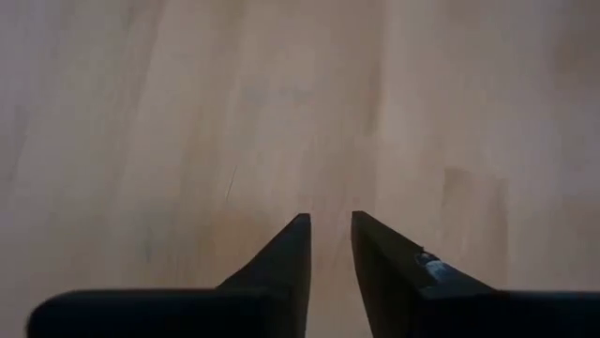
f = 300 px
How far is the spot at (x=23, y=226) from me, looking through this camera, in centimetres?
13.2 cm
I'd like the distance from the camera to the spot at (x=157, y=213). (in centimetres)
14.4 cm
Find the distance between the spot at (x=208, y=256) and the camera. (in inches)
5.7 in
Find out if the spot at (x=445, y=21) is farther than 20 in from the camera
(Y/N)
N
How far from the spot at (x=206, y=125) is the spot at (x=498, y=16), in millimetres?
212 mm
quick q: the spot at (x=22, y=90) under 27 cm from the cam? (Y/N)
Y
